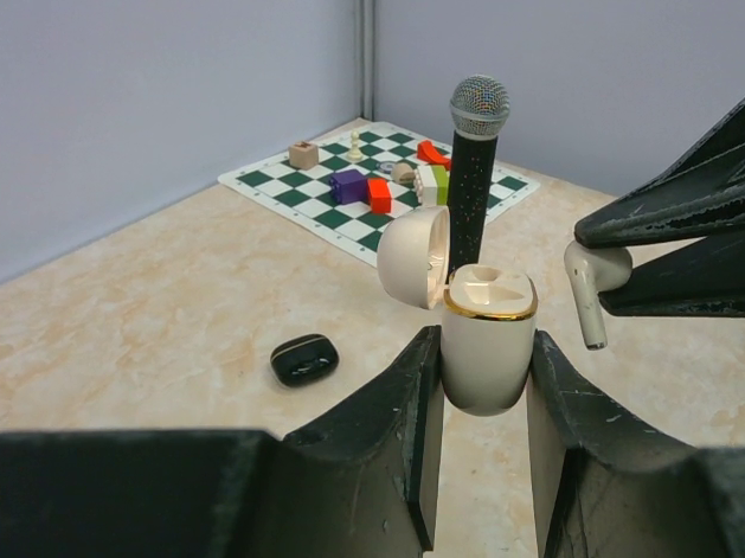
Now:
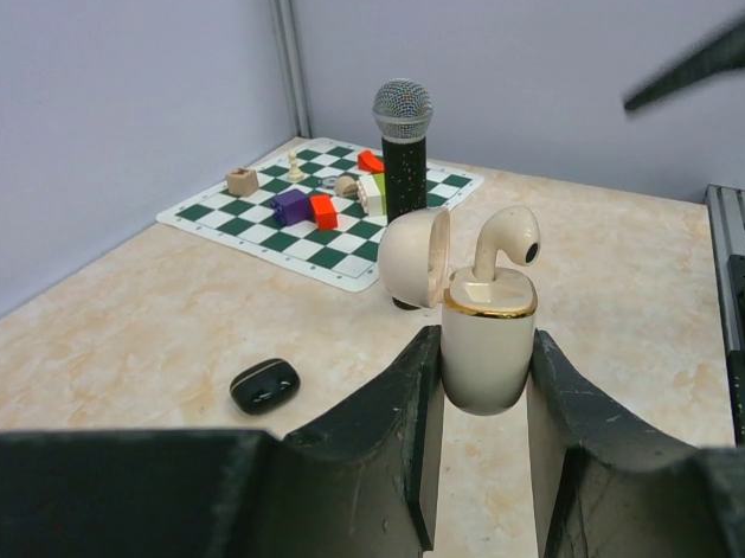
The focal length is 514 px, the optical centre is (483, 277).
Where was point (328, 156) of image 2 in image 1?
[388, 141]
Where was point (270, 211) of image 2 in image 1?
[327, 187]
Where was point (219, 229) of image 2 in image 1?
[276, 198]
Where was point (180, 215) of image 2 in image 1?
[241, 179]
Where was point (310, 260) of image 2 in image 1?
[361, 241]
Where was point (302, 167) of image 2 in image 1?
[362, 149]
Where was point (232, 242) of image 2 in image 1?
[287, 213]
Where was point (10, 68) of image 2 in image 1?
[110, 18]
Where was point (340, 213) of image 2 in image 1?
[394, 199]
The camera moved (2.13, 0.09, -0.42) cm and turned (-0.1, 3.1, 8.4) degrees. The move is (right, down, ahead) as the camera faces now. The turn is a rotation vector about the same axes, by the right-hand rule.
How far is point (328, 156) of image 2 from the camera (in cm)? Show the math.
Match in image 1: (388, 141)
Lens distortion: small
Corrected for the turn = (388, 141) rotated by (0.1, -3.1, -8.4) degrees = (340, 156)
Disparity in x = 340 - 328 = 12 px
Pixels from centre = 340 - 483 = -143 px
Depth = (focal length * move right - pixels from centre * move ahead) / disparity = (514 * 2.13 - (-143) * (-0.42)) / 12 = (1094.82 - 60.06) / 12 = 1034.76 / 12 = 86.2 cm
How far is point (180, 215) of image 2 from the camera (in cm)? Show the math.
Match in image 1: (241, 179)
Lens distortion: small
Corrected for the turn = (241, 179) rotated by (0.1, -3.1, -8.4) degrees = (194, 215)
Disparity in x = 194 - 180 = 14 px
Pixels from centre = 194 - 483 = -289 px
Depth = (focal length * move right - pixels from centre * move ahead) / disparity = (514 * 2.13 - (-289) * (-0.42)) / 14 = (1094.82 - 121.38) / 14 = 973.44 / 14 = 69.5 cm
